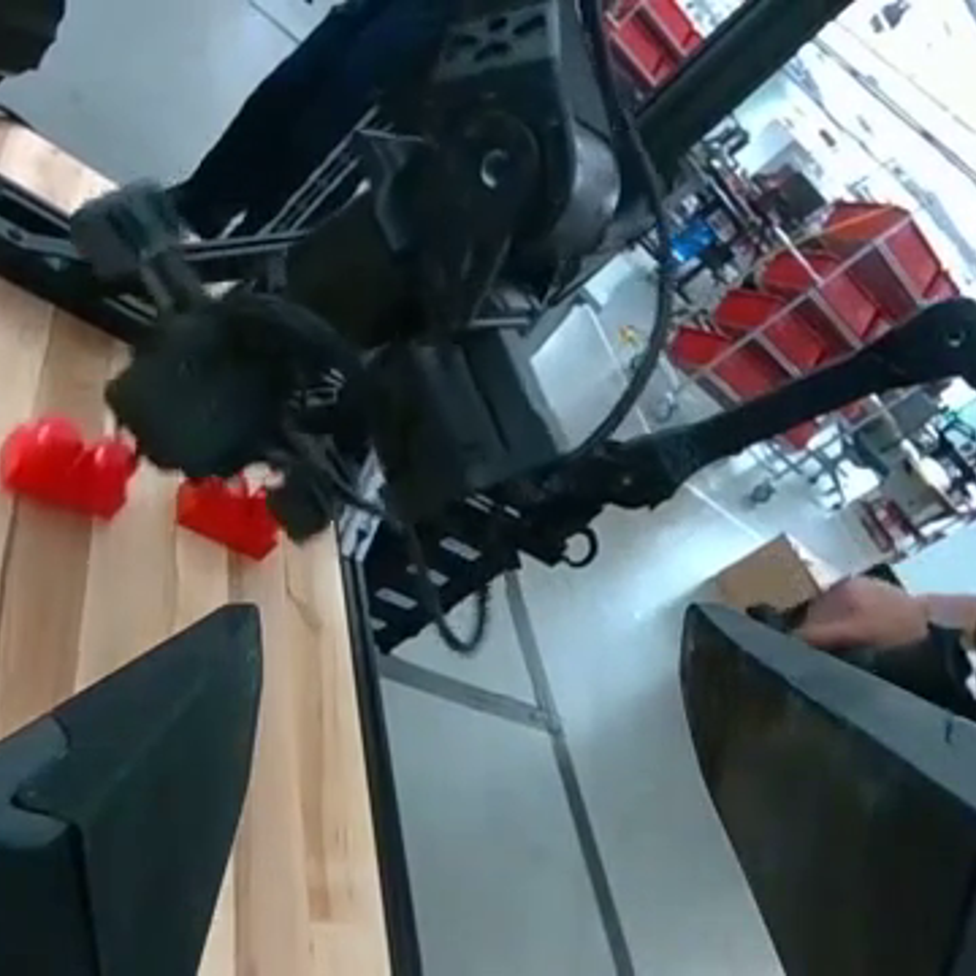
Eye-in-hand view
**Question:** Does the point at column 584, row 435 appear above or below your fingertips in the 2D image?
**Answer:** above

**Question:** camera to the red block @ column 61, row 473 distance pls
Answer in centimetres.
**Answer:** 46.0 cm

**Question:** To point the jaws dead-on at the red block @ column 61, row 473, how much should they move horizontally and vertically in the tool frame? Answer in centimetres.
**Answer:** 19.0 cm left and 9.0 cm down

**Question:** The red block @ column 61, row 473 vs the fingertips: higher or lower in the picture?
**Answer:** higher

